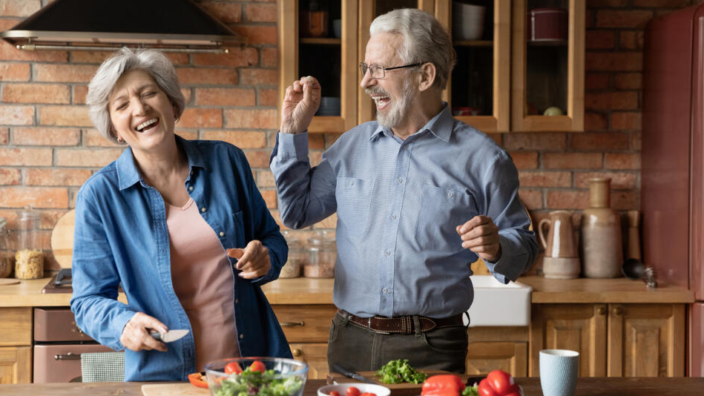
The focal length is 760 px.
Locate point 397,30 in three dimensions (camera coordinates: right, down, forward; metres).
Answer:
(0.12, -0.43, 1.96)

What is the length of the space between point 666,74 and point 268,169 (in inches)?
67.6

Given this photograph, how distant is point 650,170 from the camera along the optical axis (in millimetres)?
3309

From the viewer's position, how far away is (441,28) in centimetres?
203

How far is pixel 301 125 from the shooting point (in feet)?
6.57

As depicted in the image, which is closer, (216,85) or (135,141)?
(135,141)

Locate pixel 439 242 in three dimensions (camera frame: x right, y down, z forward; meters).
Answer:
(0.22, 0.11, 1.91)

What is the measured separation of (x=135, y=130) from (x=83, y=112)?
160 centimetres

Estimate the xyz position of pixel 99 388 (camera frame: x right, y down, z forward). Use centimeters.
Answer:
(-52, 40, 158)

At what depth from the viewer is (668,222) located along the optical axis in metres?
3.12

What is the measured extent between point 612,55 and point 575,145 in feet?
1.42

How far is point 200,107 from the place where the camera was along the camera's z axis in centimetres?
328

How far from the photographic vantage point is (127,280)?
5.64 feet

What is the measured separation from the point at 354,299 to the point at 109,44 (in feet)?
5.86

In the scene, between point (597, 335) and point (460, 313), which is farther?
point (597, 335)

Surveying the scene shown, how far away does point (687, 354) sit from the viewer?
2.95 metres

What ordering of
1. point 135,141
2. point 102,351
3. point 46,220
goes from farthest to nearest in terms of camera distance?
point 46,220
point 102,351
point 135,141

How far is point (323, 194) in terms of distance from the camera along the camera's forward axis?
2.11 meters

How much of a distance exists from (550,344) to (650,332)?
0.40m

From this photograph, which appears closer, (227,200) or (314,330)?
(227,200)

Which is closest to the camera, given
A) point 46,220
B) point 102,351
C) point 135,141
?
point 135,141

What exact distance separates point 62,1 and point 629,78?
2392 millimetres

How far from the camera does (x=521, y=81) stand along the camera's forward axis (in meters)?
3.09
